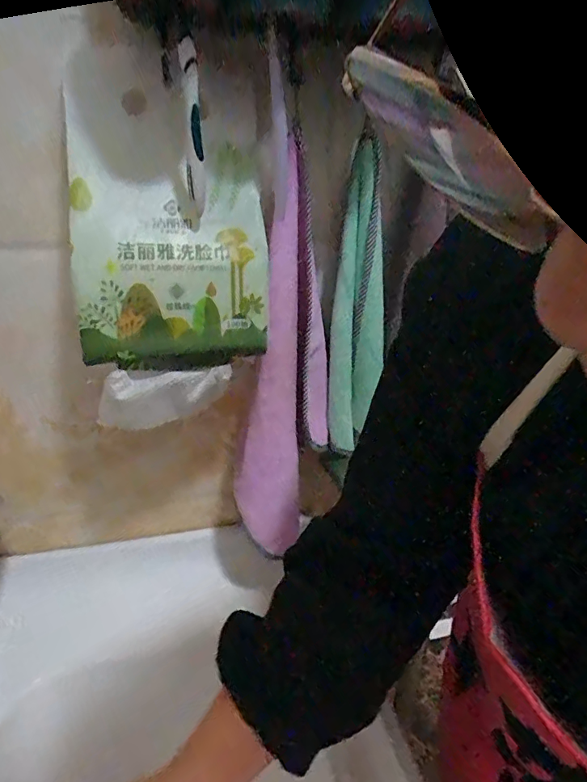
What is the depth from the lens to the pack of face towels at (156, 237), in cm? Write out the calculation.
Opposite edges: (133, 30), (149, 429)
True size across the line of sight ~ 34.0 cm
Size in the image = sqrt((149 - 133)**2 + (429 - 30)**2) = 399 px
Focal length ~ 470 px
Distance from the camera = focal length * true size / size in the image = 470 * 34.0 / 399 = 40.1 cm
